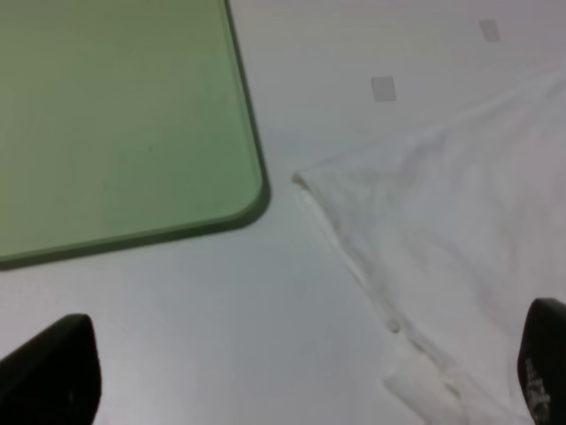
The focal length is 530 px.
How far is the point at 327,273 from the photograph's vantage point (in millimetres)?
381

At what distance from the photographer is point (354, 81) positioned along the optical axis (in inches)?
18.26

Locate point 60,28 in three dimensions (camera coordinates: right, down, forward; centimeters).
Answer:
(-21.1, -17.4, 50.3)

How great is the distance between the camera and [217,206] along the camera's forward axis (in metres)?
0.407

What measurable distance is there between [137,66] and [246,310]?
24.7 cm

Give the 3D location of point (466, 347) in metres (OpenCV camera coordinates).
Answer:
(0.117, 0.086, 0.354)

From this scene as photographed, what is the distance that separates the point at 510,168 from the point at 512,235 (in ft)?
0.177

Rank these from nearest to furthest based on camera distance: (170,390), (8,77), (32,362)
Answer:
1. (32,362)
2. (170,390)
3. (8,77)

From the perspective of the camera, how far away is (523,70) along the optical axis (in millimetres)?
468

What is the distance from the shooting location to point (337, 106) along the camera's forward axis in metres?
0.451

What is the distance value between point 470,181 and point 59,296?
31.0 cm

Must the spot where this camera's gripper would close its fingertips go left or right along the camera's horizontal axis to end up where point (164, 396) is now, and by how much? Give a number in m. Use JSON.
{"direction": "left", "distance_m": 0.082}

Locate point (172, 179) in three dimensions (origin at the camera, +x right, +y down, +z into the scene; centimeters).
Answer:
(-9.1, -2.9, 42.0)

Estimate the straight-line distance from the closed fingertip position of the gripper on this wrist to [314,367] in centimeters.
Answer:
23.7

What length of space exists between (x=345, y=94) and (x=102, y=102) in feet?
0.677

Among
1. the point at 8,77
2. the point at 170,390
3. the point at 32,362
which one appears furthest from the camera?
the point at 8,77

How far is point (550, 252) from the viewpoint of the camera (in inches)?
15.37

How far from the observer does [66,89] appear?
1.529 ft

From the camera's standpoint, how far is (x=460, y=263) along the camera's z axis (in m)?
0.380

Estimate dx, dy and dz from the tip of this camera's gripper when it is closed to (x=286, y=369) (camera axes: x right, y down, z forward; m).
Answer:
(-0.005, 0.070, 0.226)

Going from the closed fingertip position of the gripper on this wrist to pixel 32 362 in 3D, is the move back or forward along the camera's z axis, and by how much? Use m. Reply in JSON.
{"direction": "back", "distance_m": 0.026}

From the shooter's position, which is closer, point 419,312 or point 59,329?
point 59,329

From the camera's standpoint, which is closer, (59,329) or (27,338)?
(59,329)

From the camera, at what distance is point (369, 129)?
0.437 m

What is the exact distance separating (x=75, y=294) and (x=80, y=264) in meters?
0.023

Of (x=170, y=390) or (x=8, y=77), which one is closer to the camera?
(x=170, y=390)

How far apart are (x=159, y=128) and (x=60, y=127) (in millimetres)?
82
